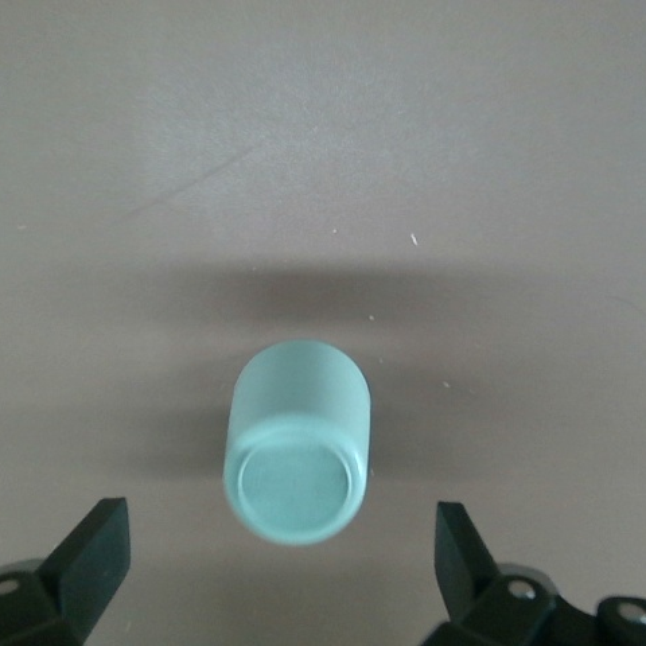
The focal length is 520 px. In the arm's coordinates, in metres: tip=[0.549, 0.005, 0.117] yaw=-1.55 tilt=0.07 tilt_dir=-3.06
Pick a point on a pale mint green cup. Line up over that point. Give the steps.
Pale mint green cup: pixel (299, 416)
Spot straight below the gripper: (292, 467)
Error right in the picture ≈ 0.002 m
Error up in the picture ≈ 0.018 m
Picture right, in the arm's axes = (cos(yaw), sin(yaw)) = (cos(-1.55), sin(-1.55)) = (0.021, -1.000)
Picture up, in the arm's axes = (-sin(yaw), cos(yaw)) = (1.000, 0.021)
Move = error right * picture right + error up * picture up = 0.002 * (0.021, -1.000) + 0.018 * (1.000, 0.021) = (0.018, -0.002) m
New position = tip + move = (0.549, 0.005) + (0.018, -0.002) = (0.567, 0.003) m
Distance to move = sqrt(0.018^2 + (-0.002)^2) = 0.018 m
Lined up to begin with (within 0.02 m)? 0.018 < 0.02, so yes
